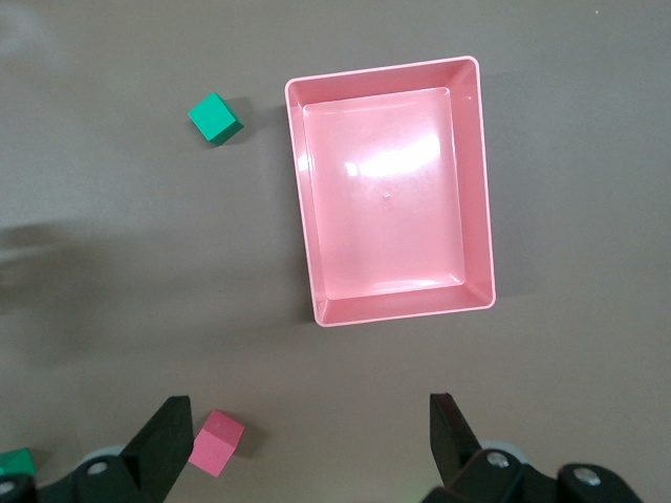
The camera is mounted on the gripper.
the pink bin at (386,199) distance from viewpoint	618 mm
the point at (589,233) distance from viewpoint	620 mm
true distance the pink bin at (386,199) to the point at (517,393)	384 mm
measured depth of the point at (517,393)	660 mm
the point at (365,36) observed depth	585 mm
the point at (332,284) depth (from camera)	638 mm
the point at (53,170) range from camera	621 mm
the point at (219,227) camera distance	630 mm
